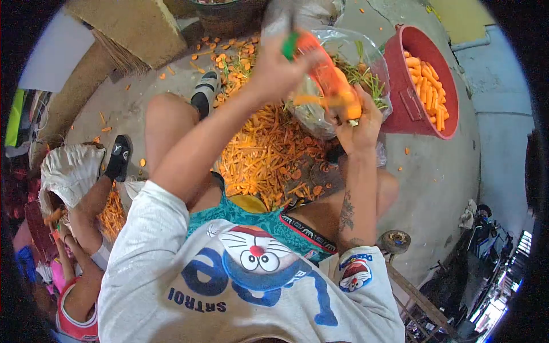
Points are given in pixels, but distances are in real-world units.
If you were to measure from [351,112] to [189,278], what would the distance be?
32.2 cm

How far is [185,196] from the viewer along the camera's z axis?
26.9 cm

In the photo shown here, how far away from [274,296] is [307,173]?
28.23 inches

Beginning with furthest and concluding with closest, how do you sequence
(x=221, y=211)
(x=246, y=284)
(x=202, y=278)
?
(x=221, y=211) → (x=246, y=284) → (x=202, y=278)

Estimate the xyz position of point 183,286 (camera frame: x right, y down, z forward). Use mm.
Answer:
(-99, 127, 150)

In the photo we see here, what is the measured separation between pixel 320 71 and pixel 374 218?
11.67 inches

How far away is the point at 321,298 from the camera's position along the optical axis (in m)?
0.197

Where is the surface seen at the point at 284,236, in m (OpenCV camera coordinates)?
(0.033, 0.161, 0.439)

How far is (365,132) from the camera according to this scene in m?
0.247

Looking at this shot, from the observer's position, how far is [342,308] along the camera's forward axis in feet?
0.610

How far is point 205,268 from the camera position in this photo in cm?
19.5

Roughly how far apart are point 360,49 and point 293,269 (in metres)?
0.666

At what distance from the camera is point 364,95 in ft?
0.763

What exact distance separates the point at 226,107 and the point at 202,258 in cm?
21.5

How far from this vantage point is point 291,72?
200 millimetres

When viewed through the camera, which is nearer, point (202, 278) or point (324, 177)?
point (202, 278)

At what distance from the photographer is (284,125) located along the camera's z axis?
792 millimetres

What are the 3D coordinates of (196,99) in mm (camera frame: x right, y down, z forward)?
(-330, -326, 664)

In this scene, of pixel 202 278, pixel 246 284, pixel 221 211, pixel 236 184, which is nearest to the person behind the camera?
pixel 202 278

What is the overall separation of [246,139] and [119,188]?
0.816 metres

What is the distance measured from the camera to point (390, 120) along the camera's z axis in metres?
0.841

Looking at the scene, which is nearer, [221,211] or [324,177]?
[221,211]
